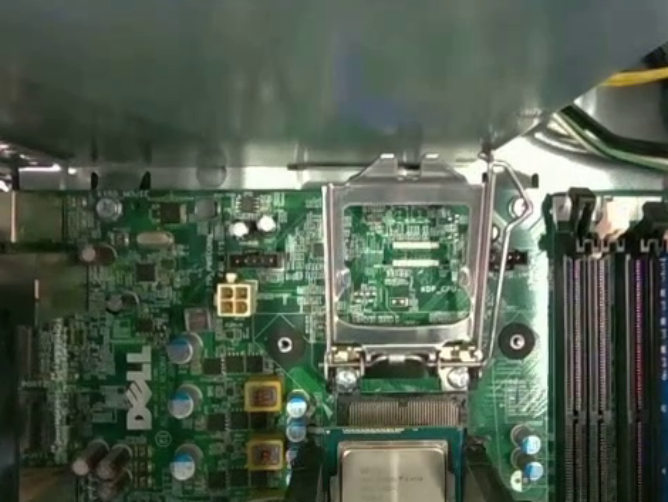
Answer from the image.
How far from the camera would you say the cpu seen at [391, 501] is? I need it in cm. Round it. Reply in plain English.
It's 15 centimetres away.
Along the viewing direction, how far away is the spot at pixel [478, 354]? I need it in cm. Round it. Reply in plain English.
About 18 centimetres from the camera.
The spot at pixel [159, 360] is how far from the camera? I need it in cm. Round it. Reply in plain English.
Somewhere near 18 centimetres.
